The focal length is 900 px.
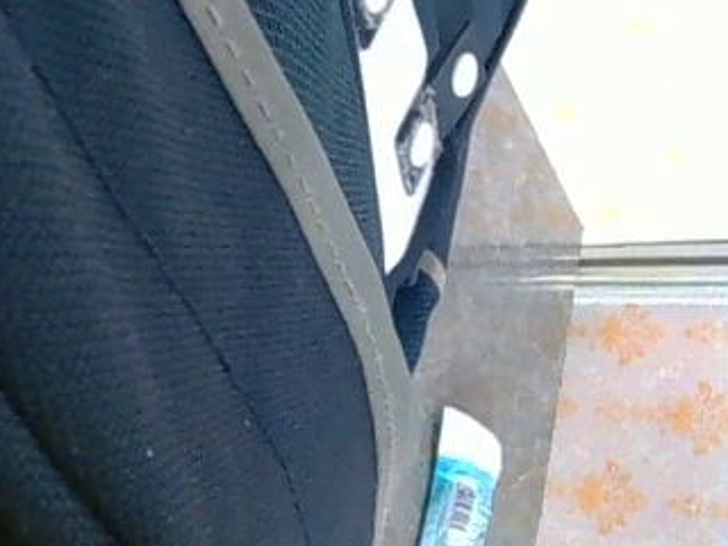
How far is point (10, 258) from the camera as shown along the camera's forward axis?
64mm

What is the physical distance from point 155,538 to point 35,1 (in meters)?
0.05

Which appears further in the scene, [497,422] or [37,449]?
[497,422]

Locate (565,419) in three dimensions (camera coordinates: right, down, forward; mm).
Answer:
(168, 126, 797)

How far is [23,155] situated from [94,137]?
0.54 inches

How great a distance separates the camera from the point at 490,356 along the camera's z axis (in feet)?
1.97

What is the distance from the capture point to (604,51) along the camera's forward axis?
1.978ft

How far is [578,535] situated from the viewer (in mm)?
746

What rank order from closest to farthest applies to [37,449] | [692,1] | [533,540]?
[37,449] < [692,1] < [533,540]

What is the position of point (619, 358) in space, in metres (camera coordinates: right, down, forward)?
(0.213, 0.074, 0.802)

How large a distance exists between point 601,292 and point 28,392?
79.2cm

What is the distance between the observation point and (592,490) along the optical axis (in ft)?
2.49

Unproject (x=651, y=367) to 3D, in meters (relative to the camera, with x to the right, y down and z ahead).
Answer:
(0.235, 0.080, 0.788)

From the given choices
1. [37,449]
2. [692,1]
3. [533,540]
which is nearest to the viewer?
[37,449]

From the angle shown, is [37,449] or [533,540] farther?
[533,540]

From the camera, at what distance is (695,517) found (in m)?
0.72

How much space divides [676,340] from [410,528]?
38.2 cm

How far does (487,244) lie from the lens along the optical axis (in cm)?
59.5

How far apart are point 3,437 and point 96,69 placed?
3.3 cm

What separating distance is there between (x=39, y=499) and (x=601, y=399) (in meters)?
0.77

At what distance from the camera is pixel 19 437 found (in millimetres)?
64

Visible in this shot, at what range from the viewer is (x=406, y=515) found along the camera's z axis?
19.26 inches

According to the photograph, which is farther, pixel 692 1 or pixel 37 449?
pixel 692 1
